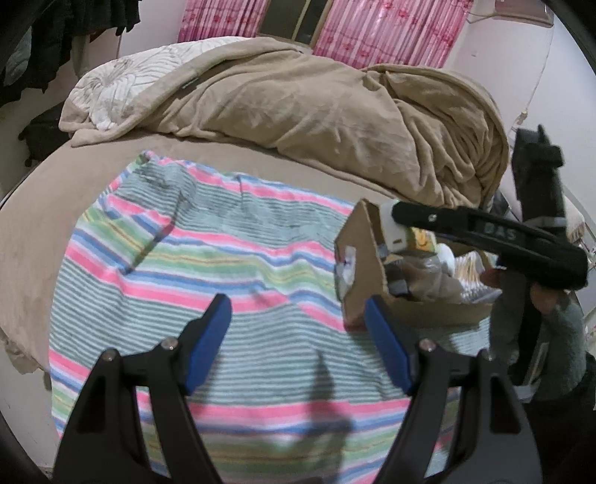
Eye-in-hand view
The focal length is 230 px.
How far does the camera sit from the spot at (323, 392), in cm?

about 13.9cm

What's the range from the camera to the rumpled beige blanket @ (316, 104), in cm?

about 38.8cm

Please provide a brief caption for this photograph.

A gripper is held above a bed, with a second gripper reaching over an open box of assorted items.

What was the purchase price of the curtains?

The photograph cannot show that.

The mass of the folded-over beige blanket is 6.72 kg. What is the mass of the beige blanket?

The mass of the beige blanket is given as 6.72 kg.

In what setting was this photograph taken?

It appears to have been taken in a bedroom.

